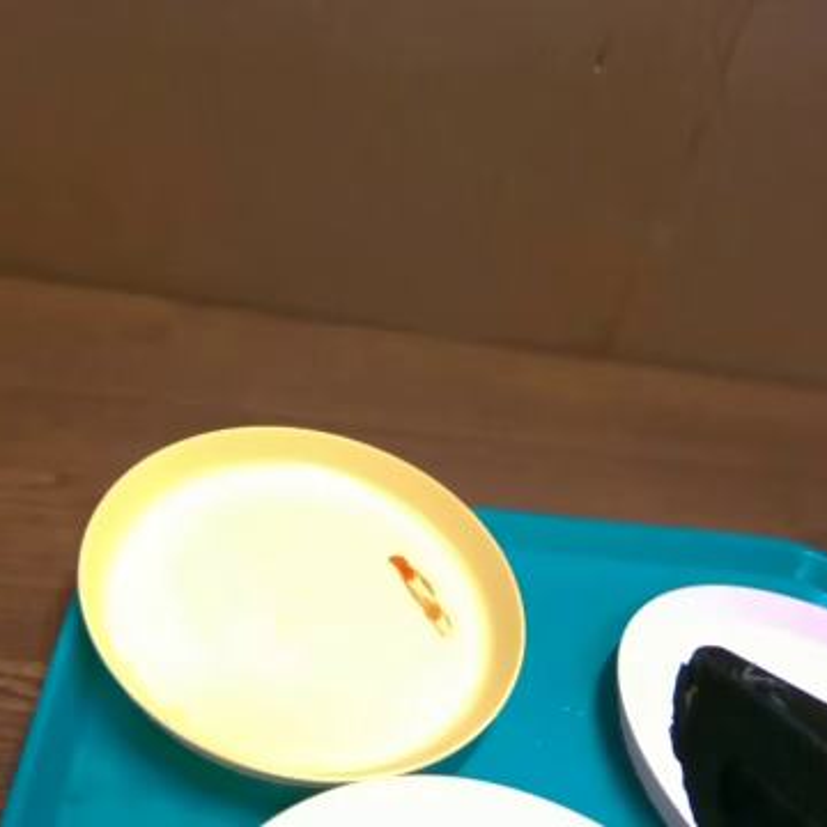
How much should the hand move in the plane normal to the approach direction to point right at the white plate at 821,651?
0.239 m right, then 0.182 m down

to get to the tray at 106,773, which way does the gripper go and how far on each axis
0.070 m left, then 0.145 m down, then 0.100 m forward

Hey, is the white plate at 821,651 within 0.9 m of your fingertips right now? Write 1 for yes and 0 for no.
1

